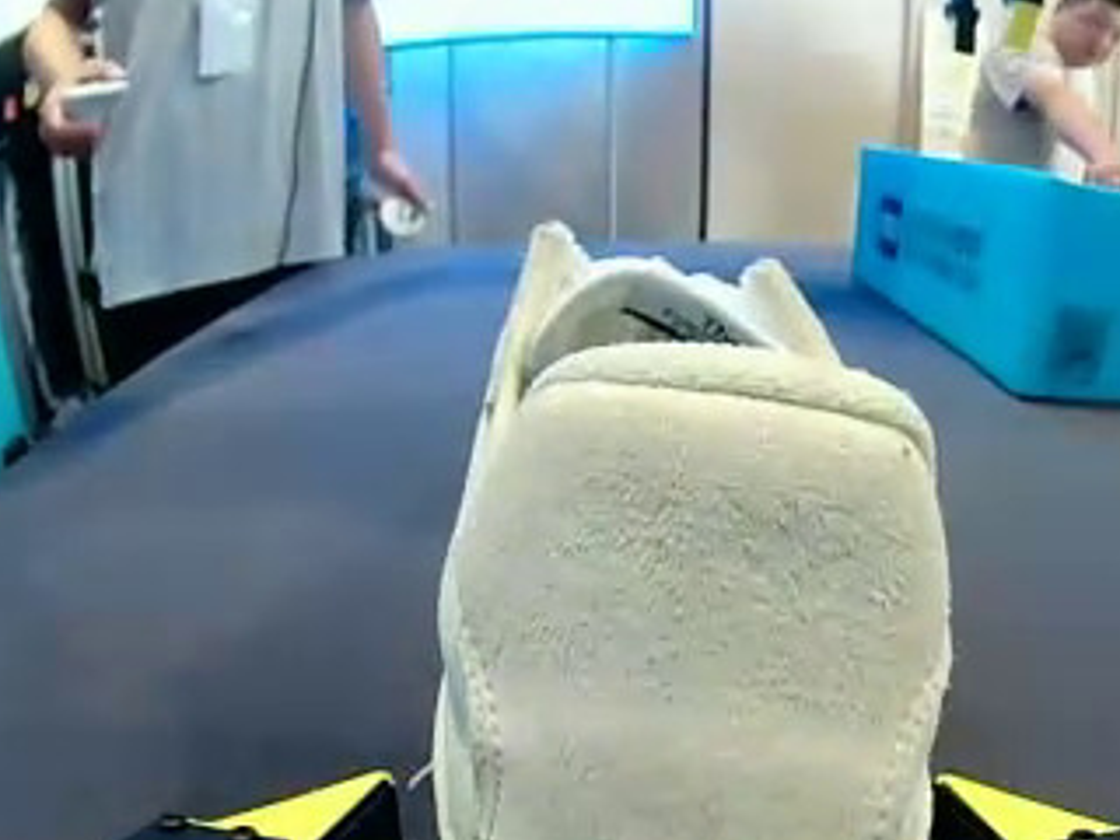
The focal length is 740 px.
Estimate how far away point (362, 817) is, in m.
0.100
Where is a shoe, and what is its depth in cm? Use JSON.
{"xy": [698, 568], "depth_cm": 5.6}
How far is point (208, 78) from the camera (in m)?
0.638
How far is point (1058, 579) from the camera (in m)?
0.249
